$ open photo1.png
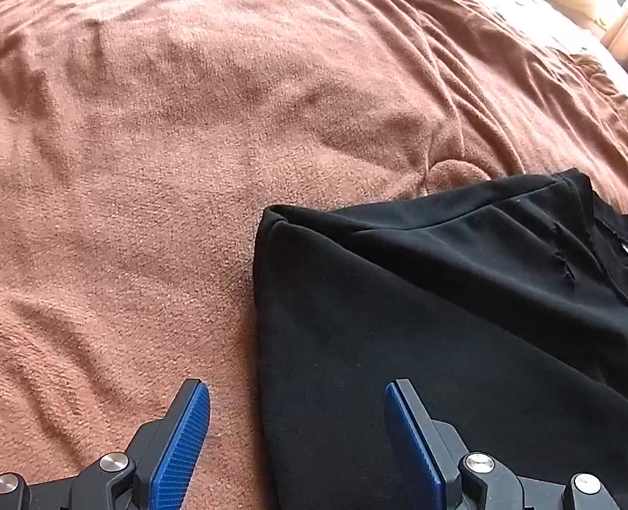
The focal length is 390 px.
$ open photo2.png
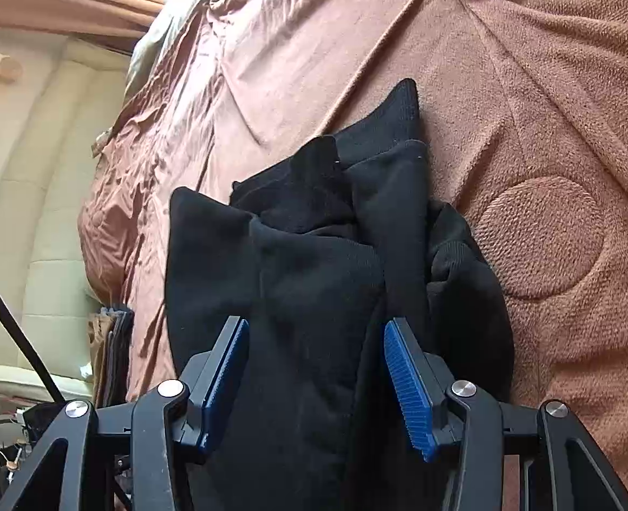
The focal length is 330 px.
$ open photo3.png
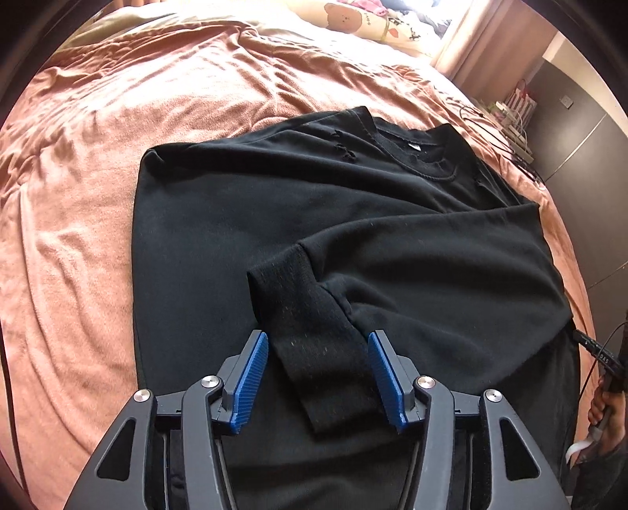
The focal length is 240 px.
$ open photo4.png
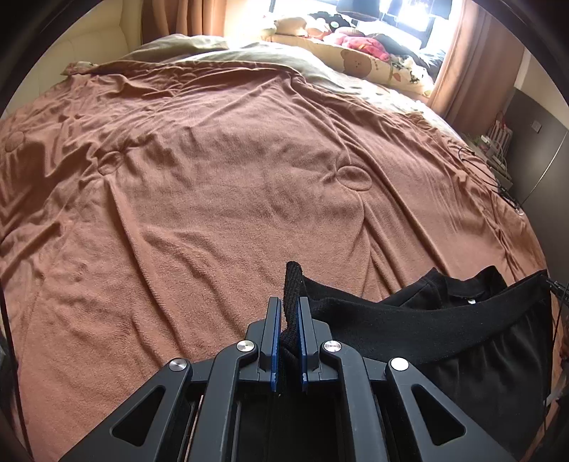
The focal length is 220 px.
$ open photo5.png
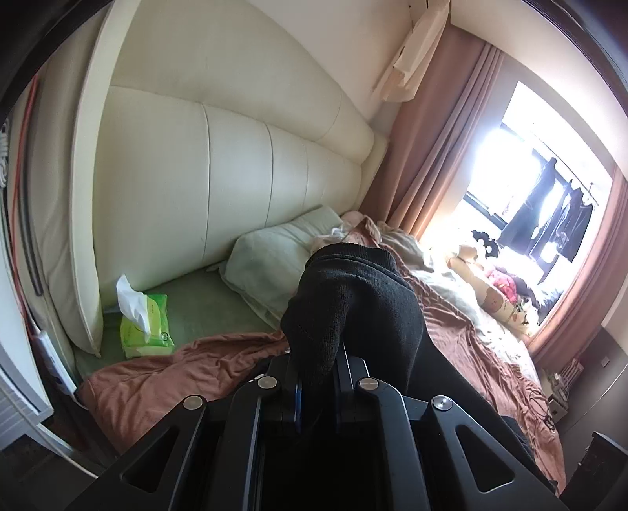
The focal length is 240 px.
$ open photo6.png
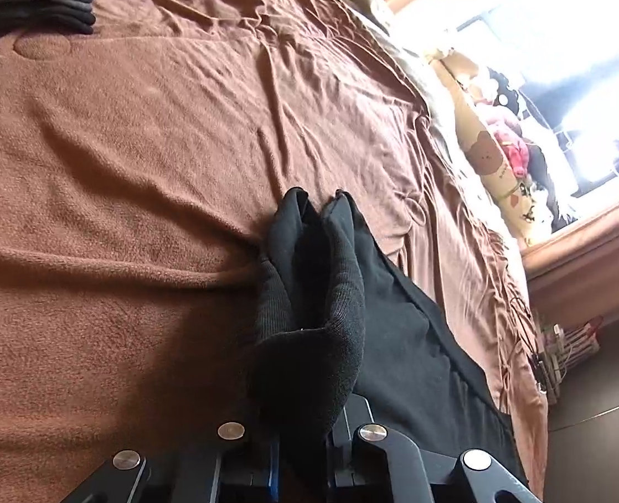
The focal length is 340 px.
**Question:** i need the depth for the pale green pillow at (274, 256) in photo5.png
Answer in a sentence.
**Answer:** The camera is 57.0cm from the pale green pillow at (274, 256) in photo5.png.

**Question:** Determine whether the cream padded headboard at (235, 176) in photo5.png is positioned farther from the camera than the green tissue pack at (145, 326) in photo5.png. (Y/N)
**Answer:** Y

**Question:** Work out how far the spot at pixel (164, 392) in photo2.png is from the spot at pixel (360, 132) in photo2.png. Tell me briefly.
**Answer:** Looks like 17.4cm.

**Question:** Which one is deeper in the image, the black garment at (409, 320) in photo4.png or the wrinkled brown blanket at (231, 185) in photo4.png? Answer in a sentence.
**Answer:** The wrinkled brown blanket is the farther one.

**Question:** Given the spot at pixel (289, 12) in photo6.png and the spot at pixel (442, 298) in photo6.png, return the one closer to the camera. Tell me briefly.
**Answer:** Looks like the spot at pixel (442, 298) in photo6.png.

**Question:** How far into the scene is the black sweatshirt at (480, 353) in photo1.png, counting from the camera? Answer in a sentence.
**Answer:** I'd say 16.7cm.

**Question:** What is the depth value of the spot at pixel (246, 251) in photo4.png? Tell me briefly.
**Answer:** About 21.5cm from the camera.

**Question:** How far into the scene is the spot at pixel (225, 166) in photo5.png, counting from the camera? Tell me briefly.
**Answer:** Roughly 43.7cm from the viewpoint.

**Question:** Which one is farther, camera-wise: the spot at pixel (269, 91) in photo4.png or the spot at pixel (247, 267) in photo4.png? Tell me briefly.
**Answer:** The spot at pixel (269, 91) in photo4.png, I'd say.

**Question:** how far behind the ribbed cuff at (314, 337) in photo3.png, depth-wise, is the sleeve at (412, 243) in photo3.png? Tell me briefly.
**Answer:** 4.8cm.

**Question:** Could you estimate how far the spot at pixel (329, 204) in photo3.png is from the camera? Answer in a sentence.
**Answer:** The depth is 19.1cm.

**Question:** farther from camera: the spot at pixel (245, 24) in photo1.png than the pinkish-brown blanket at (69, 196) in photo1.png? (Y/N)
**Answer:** Y

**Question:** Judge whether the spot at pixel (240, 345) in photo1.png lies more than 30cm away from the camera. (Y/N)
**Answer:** N

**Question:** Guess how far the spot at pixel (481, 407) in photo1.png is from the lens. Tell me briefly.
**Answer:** Looks like 15.4cm.

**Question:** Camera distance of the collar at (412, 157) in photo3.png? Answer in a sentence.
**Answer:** It's roughly 26.0cm from the lens.

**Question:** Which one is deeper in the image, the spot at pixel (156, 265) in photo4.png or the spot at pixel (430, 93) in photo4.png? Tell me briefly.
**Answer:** The spot at pixel (430, 93) in photo4.png.

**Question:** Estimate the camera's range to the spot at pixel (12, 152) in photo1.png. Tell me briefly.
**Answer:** 16.1cm or so.

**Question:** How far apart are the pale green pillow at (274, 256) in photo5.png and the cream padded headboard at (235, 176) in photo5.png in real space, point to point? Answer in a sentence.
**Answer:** It comes to 20.7cm.

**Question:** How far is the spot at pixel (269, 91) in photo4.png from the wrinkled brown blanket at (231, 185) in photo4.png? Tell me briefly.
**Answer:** Around 35.9cm, point to point.

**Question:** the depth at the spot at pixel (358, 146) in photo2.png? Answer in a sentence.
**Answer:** The depth is 19.2cm.

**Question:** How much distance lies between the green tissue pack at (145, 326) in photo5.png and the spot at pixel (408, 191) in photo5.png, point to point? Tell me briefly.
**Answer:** About 158.4cm.

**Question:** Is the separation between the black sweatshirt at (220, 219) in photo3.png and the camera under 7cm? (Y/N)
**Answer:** N

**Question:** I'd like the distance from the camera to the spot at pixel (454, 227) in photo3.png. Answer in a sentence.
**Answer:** The spot at pixel (454, 227) in photo3.png sits about 20.3cm away.

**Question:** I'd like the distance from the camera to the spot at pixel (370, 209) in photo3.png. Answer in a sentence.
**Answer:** That's 20.0cm.

